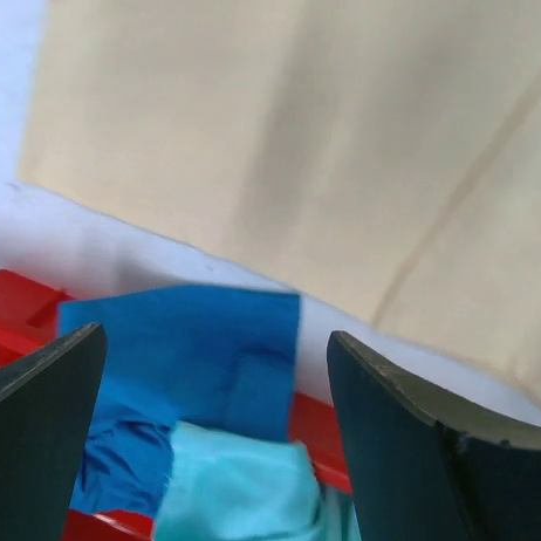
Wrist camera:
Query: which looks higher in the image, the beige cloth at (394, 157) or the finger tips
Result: The beige cloth at (394, 157).
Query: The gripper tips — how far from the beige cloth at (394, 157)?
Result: 161 mm.
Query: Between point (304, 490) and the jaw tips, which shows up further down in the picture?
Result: Point (304, 490).
